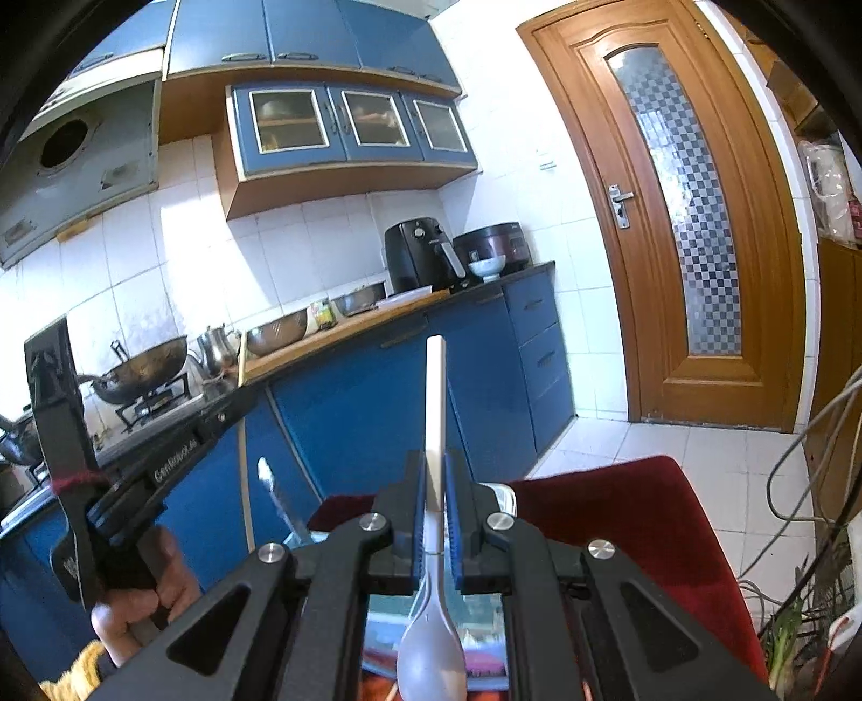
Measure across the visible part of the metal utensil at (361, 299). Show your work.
True size ≈ 17.8 cm
Opposite edges: (338, 310), (384, 290)
Size in pixels = √((384 - 338)² + (310 - 290)²) = 50 px
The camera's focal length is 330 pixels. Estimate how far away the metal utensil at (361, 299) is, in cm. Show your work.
Distance from the camera = focal length × true size / size in pixels = 330 × 17.8 / 50 = 117.5 cm
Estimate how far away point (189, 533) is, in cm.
49.5
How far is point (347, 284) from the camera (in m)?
1.301
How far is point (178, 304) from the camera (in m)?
0.856
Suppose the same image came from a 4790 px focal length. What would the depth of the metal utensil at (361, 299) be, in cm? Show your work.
Distance from the camera = focal length × true size / size in pixels = 4790 × 17.8 / 50 = 1705.2 cm
